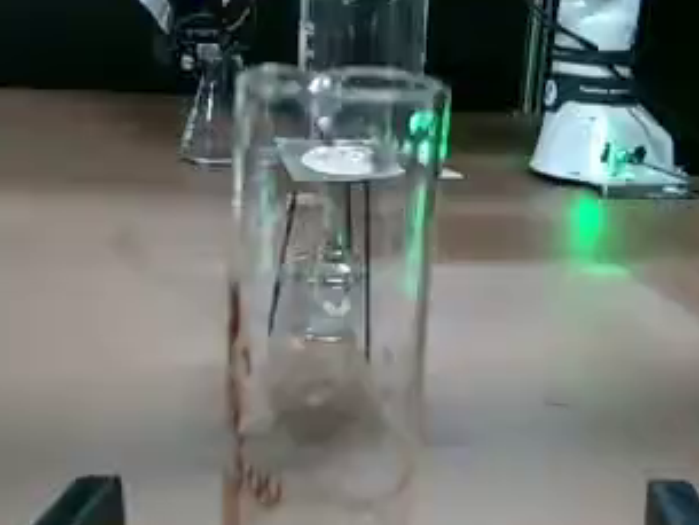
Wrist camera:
Operator: Work out how far the surface at (37, 19) is from the camera's viewpoint.
Robot: 1.65 metres
Operator: Guess how far the surface at (88, 432) is from the lens.
Robot: 0.51 metres
Operator: is the surface at (629, 498) more distant from the lens than the surface at (468, 95)
Robot: no
